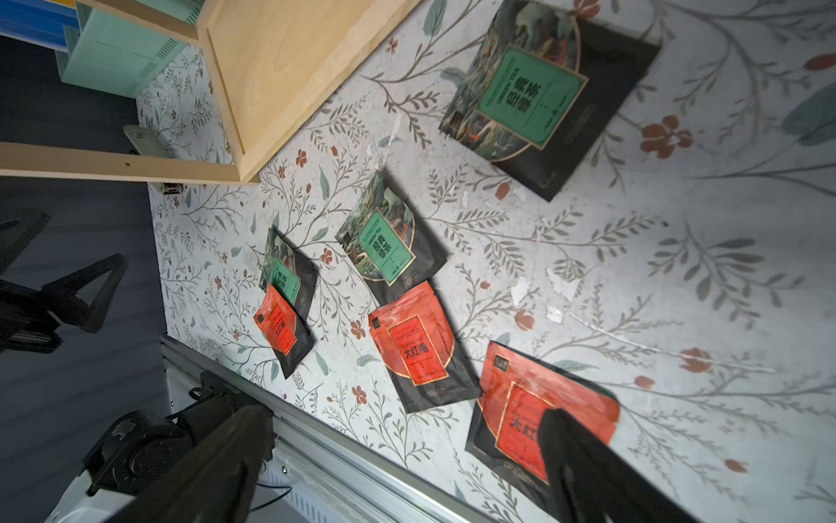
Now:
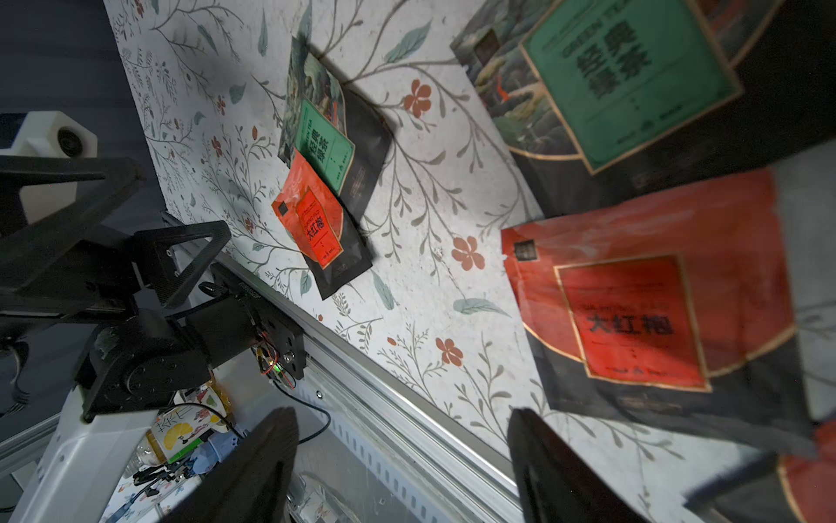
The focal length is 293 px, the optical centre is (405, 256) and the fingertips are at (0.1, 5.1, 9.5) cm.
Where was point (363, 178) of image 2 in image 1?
[305, 295]
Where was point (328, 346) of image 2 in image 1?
[291, 421]
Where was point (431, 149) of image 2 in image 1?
[335, 278]
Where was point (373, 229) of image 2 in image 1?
[313, 323]
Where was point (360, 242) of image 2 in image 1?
[306, 332]
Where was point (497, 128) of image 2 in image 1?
[357, 269]
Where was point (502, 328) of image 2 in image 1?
[379, 369]
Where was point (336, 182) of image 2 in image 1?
[291, 299]
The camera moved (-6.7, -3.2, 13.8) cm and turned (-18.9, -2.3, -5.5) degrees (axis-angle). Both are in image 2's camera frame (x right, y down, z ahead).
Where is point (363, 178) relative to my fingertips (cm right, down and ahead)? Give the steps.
In image 1: (305, 295)
Lens distortion: small
Corrected for the turn = (305, 295) rotated by (18.9, 2.3, 5.5) degrees = (318, 188)
Disparity in x = 318 - 363 = -45 px
Pixels from centre = 318 - 405 = -87 px
Depth = (focal length * move right - pixels from centre * move ahead) / disparity = (293 * (-6.7) - (-87) * 13.8) / (-45) = (-1963.1 - (-1200.6)) / (-45) = -762.5 / (-45) = 16.9 cm
Right of the camera ~ -2.4 cm
Down from the camera ~ -4.1 cm
From the fingertips = (right, down, depth) - fingertips = (-2.4, -4.1, 16.9) - (0.1, 5.1, 9.5) = (-2.5, -9.2, 7.4) cm
Between the fingers? no
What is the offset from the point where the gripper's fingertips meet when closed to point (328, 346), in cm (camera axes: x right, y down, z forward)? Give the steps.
In image 1: (291, 421)
Lens distortion: small, but non-square pixels can throw off triangulation
Depth by eye ~ 27.8 cm
Right of the camera ~ -7.3 cm
Down from the camera ~ 8.0 cm
From the fingertips = (right, down, depth) - fingertips = (-7.3, 8.0, 27.8) - (0.1, 5.1, 9.5) = (-7.4, 2.9, 18.3) cm
Between the fingers? no
